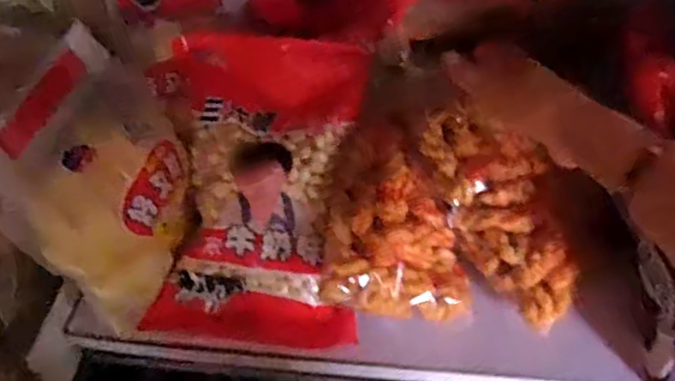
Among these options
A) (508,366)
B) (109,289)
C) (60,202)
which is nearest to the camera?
(60,202)

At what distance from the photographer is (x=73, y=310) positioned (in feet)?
1.823

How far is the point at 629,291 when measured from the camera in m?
0.570

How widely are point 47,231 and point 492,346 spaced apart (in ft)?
1.548

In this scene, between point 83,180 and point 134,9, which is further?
point 134,9

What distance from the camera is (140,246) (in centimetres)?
51.0

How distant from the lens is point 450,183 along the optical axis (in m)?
0.543

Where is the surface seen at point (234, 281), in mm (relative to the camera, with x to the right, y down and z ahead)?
(-88, 77, 531)

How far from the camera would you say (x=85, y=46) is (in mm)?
519

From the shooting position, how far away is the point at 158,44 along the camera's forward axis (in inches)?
24.61

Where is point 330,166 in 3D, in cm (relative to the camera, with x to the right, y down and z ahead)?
(-0.6, -2.1, 54.7)

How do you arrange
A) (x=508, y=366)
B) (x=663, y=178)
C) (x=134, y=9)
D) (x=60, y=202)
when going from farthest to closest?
(x=508, y=366), (x=134, y=9), (x=60, y=202), (x=663, y=178)

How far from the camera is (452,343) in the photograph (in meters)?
0.701

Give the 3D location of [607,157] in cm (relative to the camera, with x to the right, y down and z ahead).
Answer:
(16.7, -2.0, 38.6)

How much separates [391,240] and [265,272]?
0.362ft

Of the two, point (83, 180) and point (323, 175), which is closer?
point (83, 180)

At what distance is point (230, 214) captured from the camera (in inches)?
20.54

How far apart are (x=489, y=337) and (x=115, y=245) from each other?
1.364 feet

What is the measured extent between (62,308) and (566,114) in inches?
17.56

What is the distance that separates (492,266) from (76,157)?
1.127ft

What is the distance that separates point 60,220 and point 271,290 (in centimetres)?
17.6

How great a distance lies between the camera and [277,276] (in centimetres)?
52.8

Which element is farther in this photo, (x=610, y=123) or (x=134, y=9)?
(x=134, y=9)
